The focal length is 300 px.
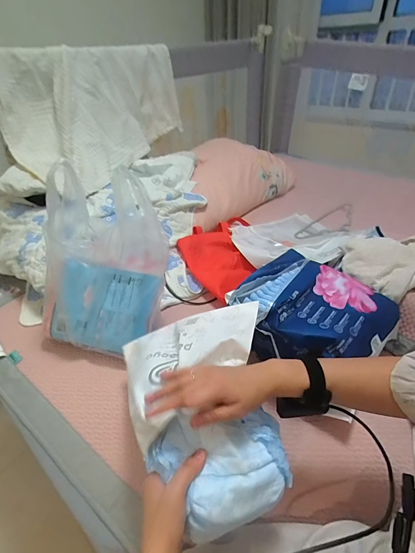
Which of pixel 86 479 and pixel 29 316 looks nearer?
pixel 86 479

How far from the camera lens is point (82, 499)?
48.7cm

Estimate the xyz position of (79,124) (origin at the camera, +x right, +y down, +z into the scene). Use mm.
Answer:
(-378, -447, 895)

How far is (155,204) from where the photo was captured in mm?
891

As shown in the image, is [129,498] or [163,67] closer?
[129,498]

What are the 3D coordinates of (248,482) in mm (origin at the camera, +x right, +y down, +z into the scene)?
(47, 236, 349)

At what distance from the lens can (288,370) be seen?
401 millimetres

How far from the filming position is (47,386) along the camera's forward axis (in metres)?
0.62

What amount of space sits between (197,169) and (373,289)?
2.276 feet

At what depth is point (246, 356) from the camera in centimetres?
43.8

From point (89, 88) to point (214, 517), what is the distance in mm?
1064

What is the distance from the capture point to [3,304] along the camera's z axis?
31.77 inches

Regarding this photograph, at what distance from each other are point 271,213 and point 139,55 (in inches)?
27.32

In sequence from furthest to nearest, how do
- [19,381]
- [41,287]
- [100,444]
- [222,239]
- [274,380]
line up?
[222,239]
[41,287]
[19,381]
[100,444]
[274,380]

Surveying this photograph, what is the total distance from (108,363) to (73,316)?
128 mm

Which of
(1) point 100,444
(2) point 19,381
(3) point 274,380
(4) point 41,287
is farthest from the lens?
(4) point 41,287

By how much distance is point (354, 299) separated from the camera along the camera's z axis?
0.58 metres

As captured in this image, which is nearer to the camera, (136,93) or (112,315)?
(112,315)

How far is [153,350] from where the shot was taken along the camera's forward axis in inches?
20.20

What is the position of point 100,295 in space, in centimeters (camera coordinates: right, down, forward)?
(-22.9, 4.0, 65.1)

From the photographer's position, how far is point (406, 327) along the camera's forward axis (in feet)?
2.06

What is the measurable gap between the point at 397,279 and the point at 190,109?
91.9 cm

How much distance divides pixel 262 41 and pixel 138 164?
603 millimetres
